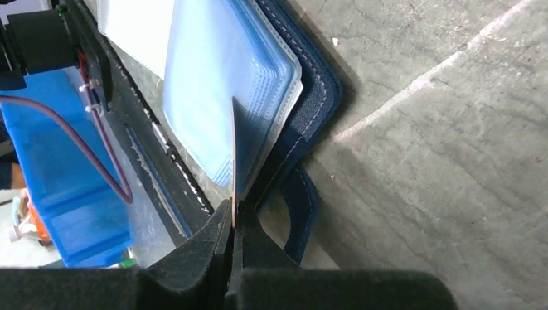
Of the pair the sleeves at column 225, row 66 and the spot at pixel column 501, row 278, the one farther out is the sleeves at column 225, row 66.
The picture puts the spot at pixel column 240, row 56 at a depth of 12.4 centimeters.
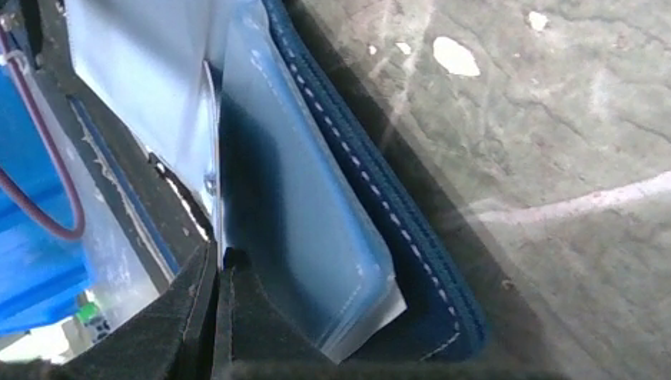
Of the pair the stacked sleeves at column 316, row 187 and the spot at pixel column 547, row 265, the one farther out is the stacked sleeves at column 316, row 187.
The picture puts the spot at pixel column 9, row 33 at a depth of 42.1 centimeters.
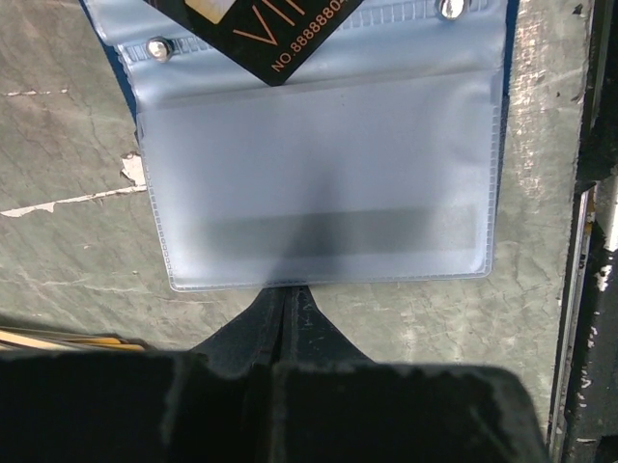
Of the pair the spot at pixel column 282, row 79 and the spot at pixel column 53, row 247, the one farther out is the spot at pixel column 53, row 247.
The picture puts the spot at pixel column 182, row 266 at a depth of 12.5 centimeters.
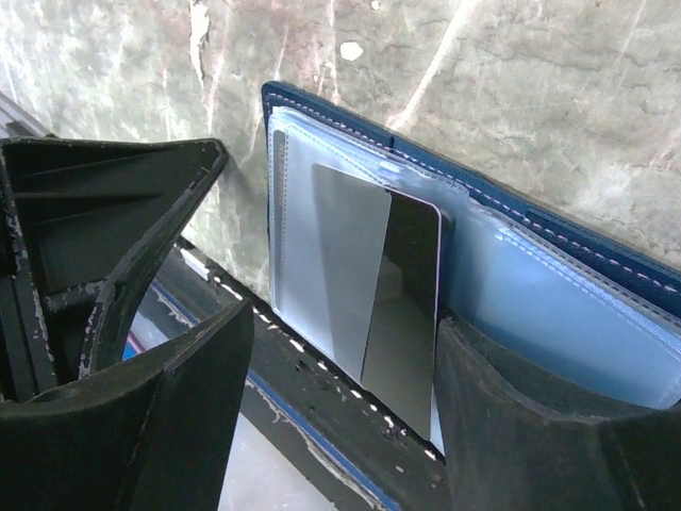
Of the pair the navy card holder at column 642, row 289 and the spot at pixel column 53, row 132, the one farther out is the spot at pixel column 53, row 132.
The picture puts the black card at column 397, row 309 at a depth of 15.3 centimeters.
